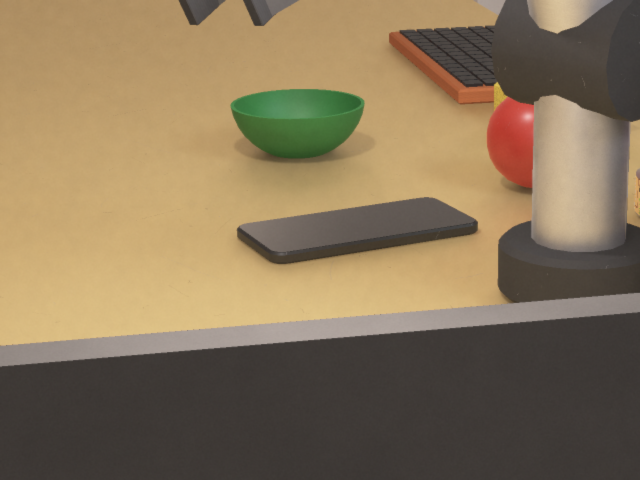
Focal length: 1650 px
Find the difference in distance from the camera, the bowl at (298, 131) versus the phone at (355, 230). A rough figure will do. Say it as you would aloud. Seven inches.
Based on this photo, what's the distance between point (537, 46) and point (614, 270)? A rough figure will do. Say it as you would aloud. Five inches.
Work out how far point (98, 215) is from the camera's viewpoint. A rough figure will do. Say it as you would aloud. Forty-seven inches.
